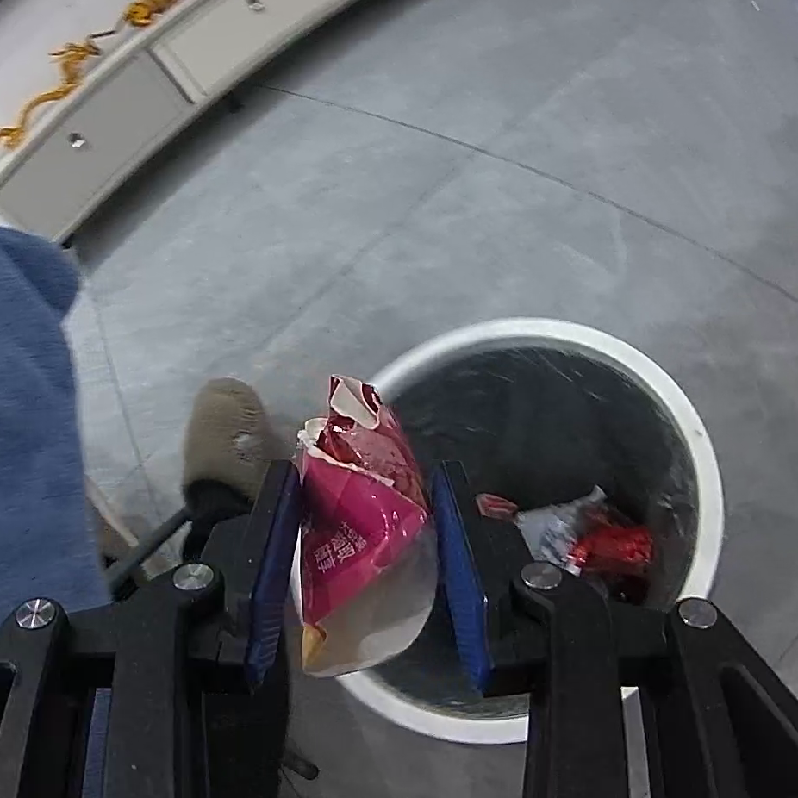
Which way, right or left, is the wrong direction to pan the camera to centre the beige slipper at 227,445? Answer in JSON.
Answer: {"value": "right"}
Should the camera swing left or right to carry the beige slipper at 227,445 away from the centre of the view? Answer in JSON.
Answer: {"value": "right"}
